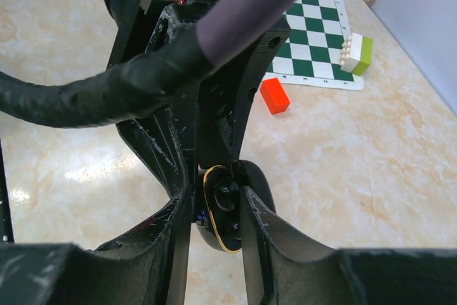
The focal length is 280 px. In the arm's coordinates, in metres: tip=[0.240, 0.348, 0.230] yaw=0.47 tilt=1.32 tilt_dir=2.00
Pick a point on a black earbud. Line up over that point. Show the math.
Black earbud: at (226, 194)
Going straight down, the gripper lands at: (214, 195)
Offset right in the picture ≈ 0.007 m
Offset up in the picture ≈ 0.001 m
Picture right, in the arm's axes = (cos(yaw), sin(yaw)) = (cos(0.47), sin(0.47)) = (0.892, 0.453)
Picture up, in the arm's axes = (-sin(yaw), cos(yaw)) = (-0.453, 0.892)
Move = offset right × picture right + offset up × picture up = 0.007 × (0.892, 0.453) + 0.001 × (-0.453, 0.892) = (0.006, 0.004) m
New position = tip + move = (0.240, 0.348) + (0.006, 0.004) = (0.246, 0.352) m
Length of the move = √(0.006² + 0.004²) = 0.007 m
Lined up to begin with (within 0.02 m)? 0.007 < 0.02, so yes
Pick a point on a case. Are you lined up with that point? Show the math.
Case: at (218, 238)
Going straight down, the gripper lands at: (214, 195)
Offset right in the picture ≈ 0.004 m
Offset up in the picture ≈ -0.021 m
Picture right, in the arm's axes = (cos(yaw), sin(yaw)) = (cos(0.47), sin(0.47)) = (0.892, 0.453)
Picture up, in the arm's axes = (-sin(yaw), cos(yaw)) = (-0.453, 0.892)
Move = offset right × picture right + offset up × picture up = 0.004 × (0.892, 0.453) + (-0.021) × (-0.453, 0.892) = (0.013, -0.017) m
New position = tip + move = (0.240, 0.348) + (0.013, -0.017) = (0.253, 0.331) m
Length of the move = √(0.013² + (-0.017)²) = 0.021 m
Lined up (within 0.02 m)? 0.021 ≥ 0.02, so no
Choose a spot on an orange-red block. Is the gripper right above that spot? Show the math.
Orange-red block: at (275, 94)
Going straight down, the gripper lands at: (214, 195)
Offset right in the picture ≈ 0.115 m
Offset up in the picture ≈ 0.219 m
Picture right, in the arm's axes = (cos(yaw), sin(yaw)) = (cos(0.47), sin(0.47)) = (0.892, 0.453)
Picture up, in the arm's axes = (-sin(yaw), cos(yaw)) = (-0.453, 0.892)
Move = offset right × picture right + offset up × picture up = 0.115 × (0.892, 0.453) + 0.219 × (-0.453, 0.892) = (0.003, 0.247) m
New position = tip + move = (0.240, 0.348) + (0.003, 0.247) = (0.243, 0.595) m
Length of the move = √(0.003² + 0.247²) = 0.247 m
Lined up (within 0.02 m)? 0.247 ≥ 0.02, so no
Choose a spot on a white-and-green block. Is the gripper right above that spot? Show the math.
White-and-green block: at (356, 54)
Going straight down, the gripper lands at: (214, 195)
Offset right in the picture ≈ 0.263 m
Offset up in the picture ≈ 0.312 m
Picture right, in the arm's axes = (cos(yaw), sin(yaw)) = (cos(0.47), sin(0.47)) = (0.892, 0.453)
Picture up, in the arm's axes = (-sin(yaw), cos(yaw)) = (-0.453, 0.892)
Move = offset right × picture right + offset up × picture up = 0.263 × (0.892, 0.453) + 0.312 × (-0.453, 0.892) = (0.093, 0.397) m
New position = tip + move = (0.240, 0.348) + (0.093, 0.397) = (0.333, 0.745) m
Length of the move = √(0.093² + 0.397²) = 0.408 m
Lined up (within 0.02 m)? 0.408 ≥ 0.02, so no
